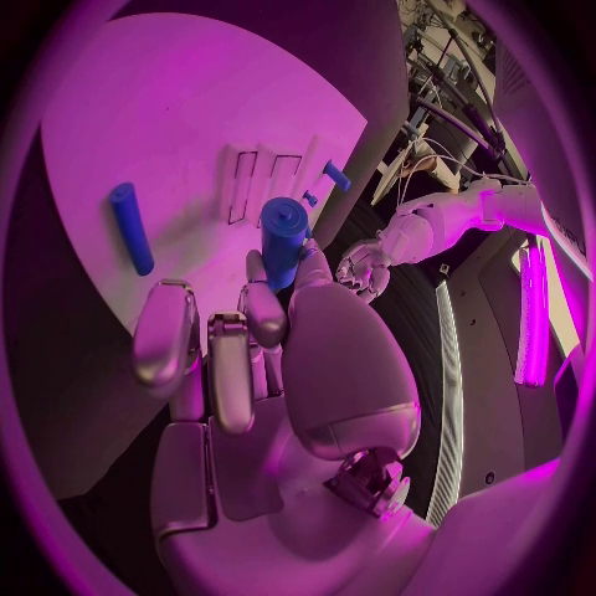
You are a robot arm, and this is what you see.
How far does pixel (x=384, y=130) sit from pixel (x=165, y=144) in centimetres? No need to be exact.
50 cm or so.

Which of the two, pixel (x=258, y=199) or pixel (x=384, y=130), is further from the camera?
My answer is pixel (x=384, y=130).

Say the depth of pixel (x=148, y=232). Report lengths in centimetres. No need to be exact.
Estimated at 8 cm.

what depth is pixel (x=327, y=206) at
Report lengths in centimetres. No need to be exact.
Roughly 39 cm from the viewpoint.

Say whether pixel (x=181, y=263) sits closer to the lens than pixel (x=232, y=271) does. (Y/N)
Y

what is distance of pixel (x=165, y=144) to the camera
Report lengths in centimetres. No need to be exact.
Its depth is about 6 cm.

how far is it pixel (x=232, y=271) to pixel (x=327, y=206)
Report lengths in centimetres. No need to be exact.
Close to 28 cm.

